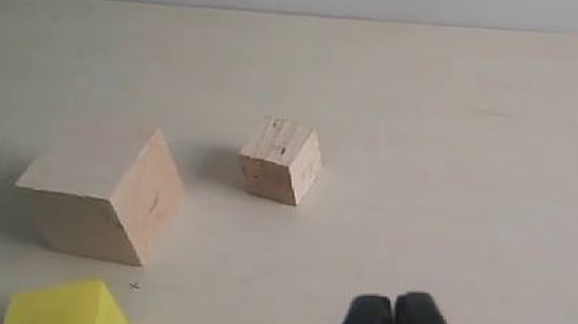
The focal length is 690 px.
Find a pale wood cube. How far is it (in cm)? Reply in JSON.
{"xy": [282, 154], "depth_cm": 55.6}
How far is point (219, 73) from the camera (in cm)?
72.1
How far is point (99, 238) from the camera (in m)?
0.529
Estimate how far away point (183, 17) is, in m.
0.800
